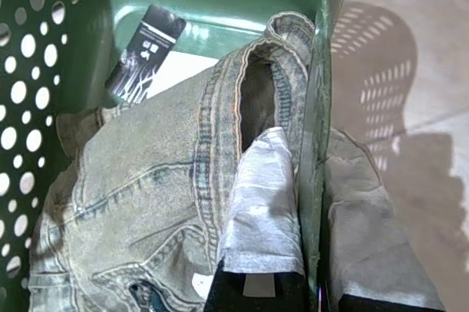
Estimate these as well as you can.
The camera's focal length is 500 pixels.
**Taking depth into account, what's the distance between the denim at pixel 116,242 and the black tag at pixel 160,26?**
about 0.192 m

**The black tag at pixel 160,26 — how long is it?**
about 0.078 m

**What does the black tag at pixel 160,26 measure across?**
about 0.030 m

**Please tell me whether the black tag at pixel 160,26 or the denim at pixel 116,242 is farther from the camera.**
the black tag

